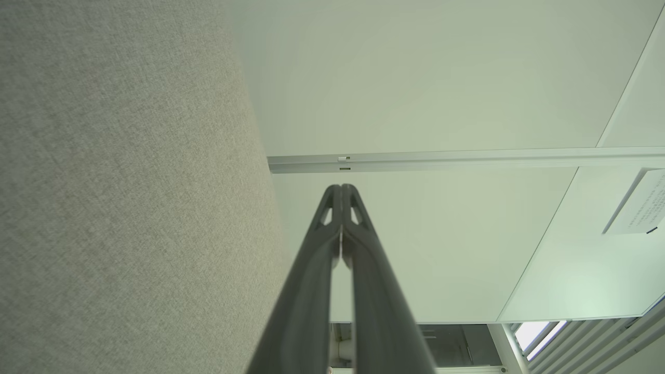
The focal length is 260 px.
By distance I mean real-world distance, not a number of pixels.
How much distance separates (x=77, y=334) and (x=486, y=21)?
73.7cm

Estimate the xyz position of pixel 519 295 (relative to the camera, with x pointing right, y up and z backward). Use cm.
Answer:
(76.0, -47.7, -100.6)

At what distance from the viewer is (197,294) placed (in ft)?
0.719

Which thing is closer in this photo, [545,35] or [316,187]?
[545,35]

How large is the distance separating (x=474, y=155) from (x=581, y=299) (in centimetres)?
92.4

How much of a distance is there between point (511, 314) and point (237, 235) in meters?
1.301

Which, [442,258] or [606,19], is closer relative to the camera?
[606,19]

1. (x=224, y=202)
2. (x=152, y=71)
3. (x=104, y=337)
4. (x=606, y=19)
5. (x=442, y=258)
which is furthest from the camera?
(x=442, y=258)

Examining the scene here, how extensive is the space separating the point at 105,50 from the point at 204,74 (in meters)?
0.103

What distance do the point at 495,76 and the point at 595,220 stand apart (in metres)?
0.642

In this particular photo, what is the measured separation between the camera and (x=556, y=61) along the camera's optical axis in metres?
0.545

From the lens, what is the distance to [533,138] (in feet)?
2.100

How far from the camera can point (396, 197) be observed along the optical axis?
79.5 centimetres

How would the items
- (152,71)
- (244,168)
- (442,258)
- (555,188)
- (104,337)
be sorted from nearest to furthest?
(104,337)
(152,71)
(244,168)
(555,188)
(442,258)

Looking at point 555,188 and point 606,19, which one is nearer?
point 606,19

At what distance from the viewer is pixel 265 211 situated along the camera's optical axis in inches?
15.64

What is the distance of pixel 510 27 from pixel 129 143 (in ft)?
2.278

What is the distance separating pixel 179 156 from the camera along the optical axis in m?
0.203

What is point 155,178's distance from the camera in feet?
0.584

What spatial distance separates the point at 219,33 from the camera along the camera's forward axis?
0.275 m

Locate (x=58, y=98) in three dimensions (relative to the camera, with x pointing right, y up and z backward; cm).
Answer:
(-13.6, 4.0, -11.8)

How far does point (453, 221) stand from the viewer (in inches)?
32.27

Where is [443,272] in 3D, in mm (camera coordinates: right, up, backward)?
(420, -359, -955)
